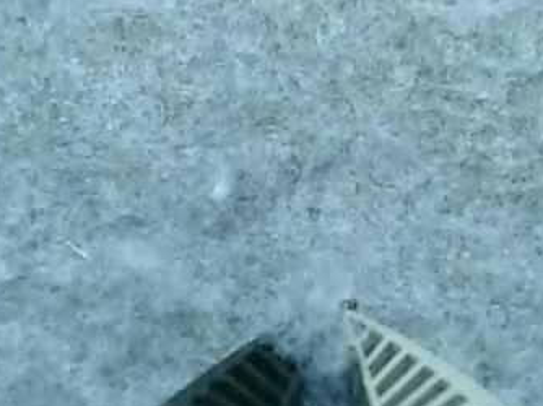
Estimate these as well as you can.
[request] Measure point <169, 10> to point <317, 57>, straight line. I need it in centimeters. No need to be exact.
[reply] About 3 cm apart.
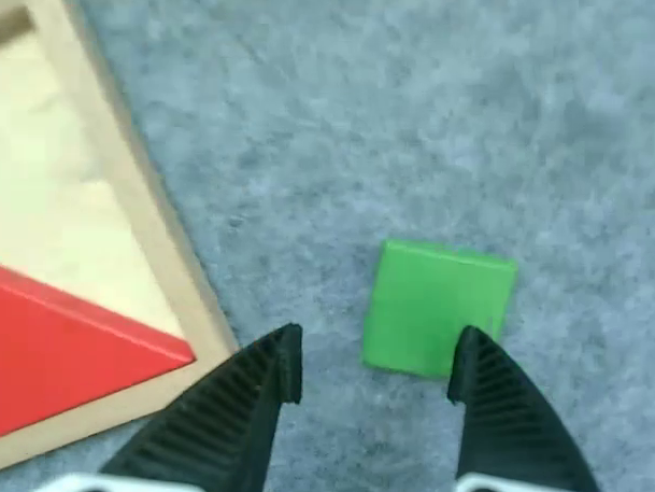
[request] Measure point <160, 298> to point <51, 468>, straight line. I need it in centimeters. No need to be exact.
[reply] About 8 cm apart.
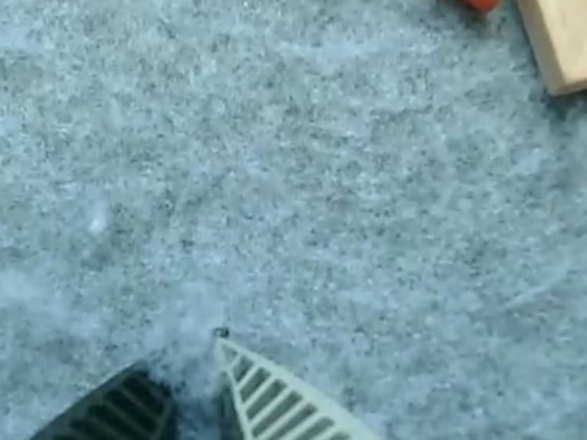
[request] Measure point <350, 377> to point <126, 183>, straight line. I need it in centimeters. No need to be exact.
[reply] About 6 cm apart.
